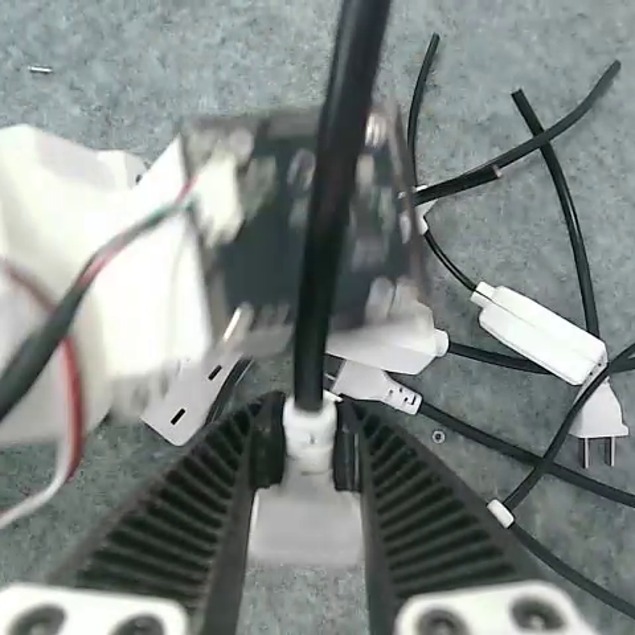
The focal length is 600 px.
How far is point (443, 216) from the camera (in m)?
0.29
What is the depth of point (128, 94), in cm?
27.3
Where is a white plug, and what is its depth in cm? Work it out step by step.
Position in the image: (598, 420)
Edge pixels: (576, 436), (623, 417)
Apparent span = sqrt((623 - 576)^2 + (436 - 417)^2) = 51 px
Real span ≈ 2.2 cm
Distance = focal length * real span / apparent span = 600 * 2.2 / 51 = 25.9 cm
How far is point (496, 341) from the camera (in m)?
0.28
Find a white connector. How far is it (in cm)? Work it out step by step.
Position in the image: (513, 318)
Edge pixels: (472, 294), (596, 368)
Apparent span = sqrt((596 - 472)^2 + (368 - 294)^2) = 144 px
Real span ≈ 5.9 cm
Distance = focal length * real span / apparent span = 600 * 5.9 / 144 = 24.6 cm
